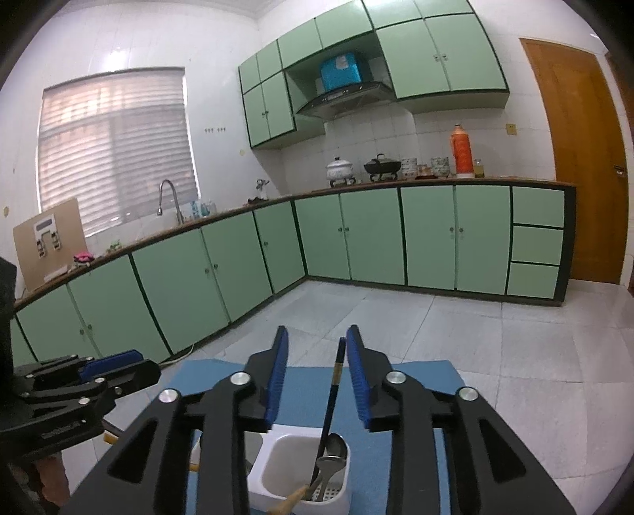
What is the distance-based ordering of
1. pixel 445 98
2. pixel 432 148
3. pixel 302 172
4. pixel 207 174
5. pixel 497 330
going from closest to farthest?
pixel 497 330
pixel 445 98
pixel 432 148
pixel 207 174
pixel 302 172

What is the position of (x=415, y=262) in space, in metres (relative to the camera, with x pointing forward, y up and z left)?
(1.594, 0.055, -0.684)

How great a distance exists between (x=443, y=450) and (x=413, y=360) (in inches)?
36.11

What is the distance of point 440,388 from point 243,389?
0.382 meters

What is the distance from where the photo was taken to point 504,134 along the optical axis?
1.234m

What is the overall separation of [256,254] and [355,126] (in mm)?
1493

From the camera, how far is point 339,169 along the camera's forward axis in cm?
190.6

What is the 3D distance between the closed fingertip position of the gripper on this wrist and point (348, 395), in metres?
0.303

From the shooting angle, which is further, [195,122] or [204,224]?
[195,122]

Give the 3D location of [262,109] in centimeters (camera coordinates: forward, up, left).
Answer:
(198.6, 159.2, 54.5)

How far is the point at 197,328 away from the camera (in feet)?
4.709

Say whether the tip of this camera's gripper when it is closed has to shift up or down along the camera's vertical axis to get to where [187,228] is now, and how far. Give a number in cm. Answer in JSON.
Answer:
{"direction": "up", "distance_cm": 29.4}

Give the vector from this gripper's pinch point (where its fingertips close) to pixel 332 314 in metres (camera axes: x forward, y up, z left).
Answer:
(1.512, -0.268, -0.104)

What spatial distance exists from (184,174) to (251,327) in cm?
141.3

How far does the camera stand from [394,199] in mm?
1519

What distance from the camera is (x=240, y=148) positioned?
218.6 centimetres

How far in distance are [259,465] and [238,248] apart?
162.1 cm

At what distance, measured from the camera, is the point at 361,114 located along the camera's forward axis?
1896mm

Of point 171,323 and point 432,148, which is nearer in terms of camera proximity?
point 171,323

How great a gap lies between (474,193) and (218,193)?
206.3cm

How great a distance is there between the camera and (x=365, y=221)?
171.9 centimetres

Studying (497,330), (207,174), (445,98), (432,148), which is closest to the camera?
(497,330)

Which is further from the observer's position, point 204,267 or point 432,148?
point 432,148

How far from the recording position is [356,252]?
1875 millimetres

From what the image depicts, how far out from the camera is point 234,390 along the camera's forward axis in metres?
0.072

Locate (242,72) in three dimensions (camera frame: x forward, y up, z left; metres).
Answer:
(1.928, 2.172, 0.824)

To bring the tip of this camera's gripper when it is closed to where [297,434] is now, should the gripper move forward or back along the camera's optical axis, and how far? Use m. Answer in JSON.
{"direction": "forward", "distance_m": 0.066}
